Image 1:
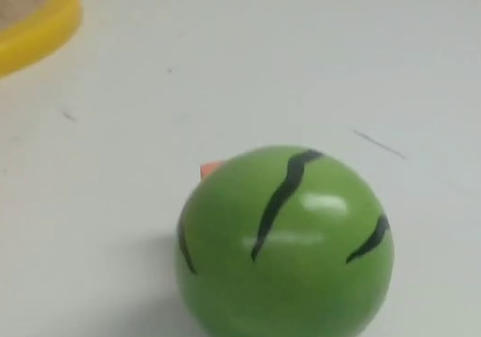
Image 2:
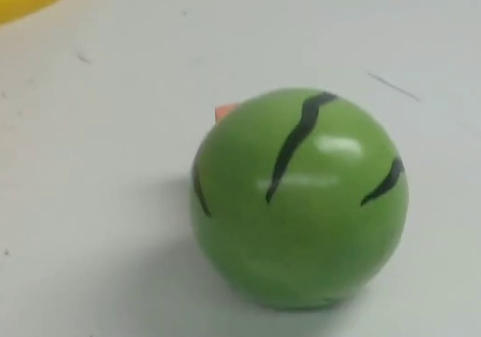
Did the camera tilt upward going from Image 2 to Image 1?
yes
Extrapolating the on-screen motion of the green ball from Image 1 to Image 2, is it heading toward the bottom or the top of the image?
the top
